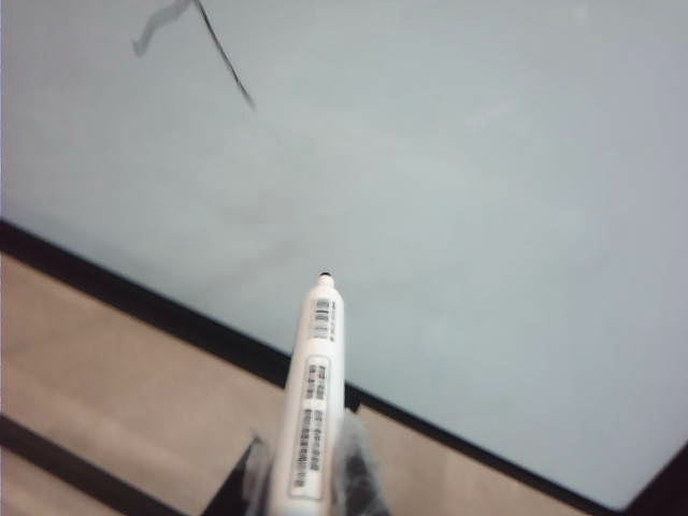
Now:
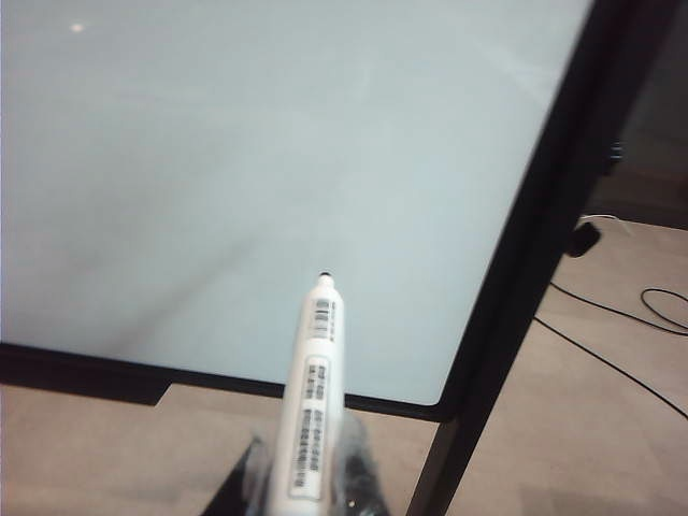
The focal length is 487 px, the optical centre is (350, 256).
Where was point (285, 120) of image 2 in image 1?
[567, 205]
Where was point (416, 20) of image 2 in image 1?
out of view
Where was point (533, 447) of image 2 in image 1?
out of view
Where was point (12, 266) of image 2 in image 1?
[270, 272]
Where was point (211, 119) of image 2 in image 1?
[495, 191]
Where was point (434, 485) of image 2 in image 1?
out of view
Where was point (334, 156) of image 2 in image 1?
[606, 246]
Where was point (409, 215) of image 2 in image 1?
[665, 319]
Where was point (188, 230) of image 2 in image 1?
[433, 279]
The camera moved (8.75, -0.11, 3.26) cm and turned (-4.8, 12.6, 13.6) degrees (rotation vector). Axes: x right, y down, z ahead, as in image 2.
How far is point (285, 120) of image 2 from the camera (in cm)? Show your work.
Same point in image 1: (567, 205)
Lens distortion: small
Corrected for the turn = (567, 205) rotated by (4.8, -12.6, -13.6) degrees = (430, 133)
Disparity in x = 430 - 285 = 145 px
Pixels from centre = 430 - 350 = 80 px
Depth = (focal length * move right - pixels from centre * move ahead) / disparity = (487 * 8.75 - 80 * 3.26) / 145 = (4261.25 - 260.8) / 145 = 4000.45 / 145 = 27.6 cm
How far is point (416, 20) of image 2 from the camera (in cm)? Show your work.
Same point in image 1: out of view, so can't triangulate
Estimated depth ~ 24.7 cm
